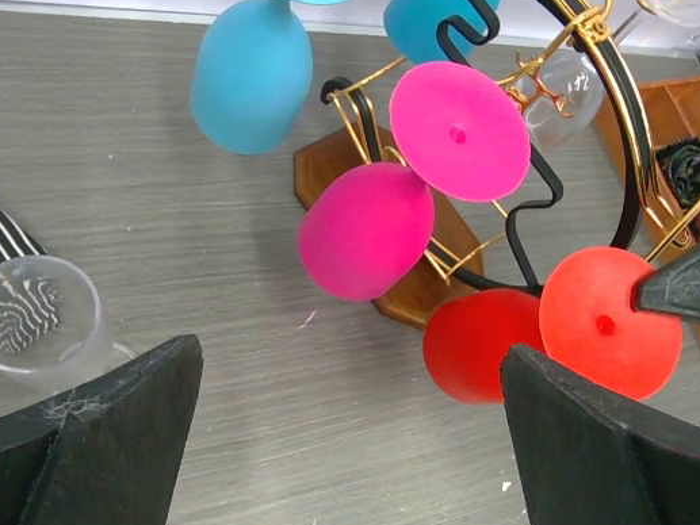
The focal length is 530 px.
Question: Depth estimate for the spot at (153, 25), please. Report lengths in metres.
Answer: about 0.546m

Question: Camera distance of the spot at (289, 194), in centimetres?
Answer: about 52.3cm

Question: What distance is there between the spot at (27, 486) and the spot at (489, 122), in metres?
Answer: about 0.240m

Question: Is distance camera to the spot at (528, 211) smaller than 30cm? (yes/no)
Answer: no

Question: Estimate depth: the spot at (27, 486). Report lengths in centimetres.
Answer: about 7.0cm

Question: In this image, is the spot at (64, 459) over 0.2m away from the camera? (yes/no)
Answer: no

